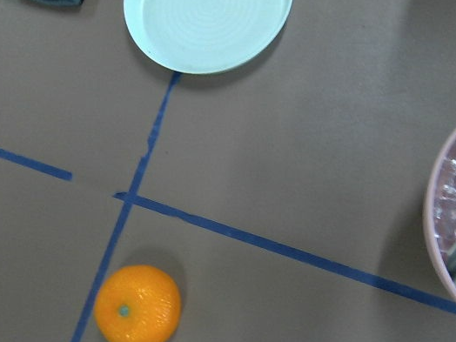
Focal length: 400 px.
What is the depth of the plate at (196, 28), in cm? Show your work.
Actual span ≈ 16.6 cm
Edges: (128, 28), (281, 28)
Span in the image = 281 - 128 = 153 px
Distance from the camera = focal length * actual span / span in the image = 400 * 16.6 / 153 = 43.4 cm
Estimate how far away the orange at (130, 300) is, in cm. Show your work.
Actual span ≈ 7.4 cm
Edges: (108, 278), (168, 338)
Span in the image = sqrt((168 - 108)^2 + (338 - 278)^2) = 85 px
Distance from the camera = focal length * actual span / span in the image = 400 * 7.4 / 85 = 34.8 cm
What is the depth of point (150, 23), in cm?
44.4
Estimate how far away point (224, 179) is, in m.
0.41
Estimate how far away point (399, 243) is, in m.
0.37
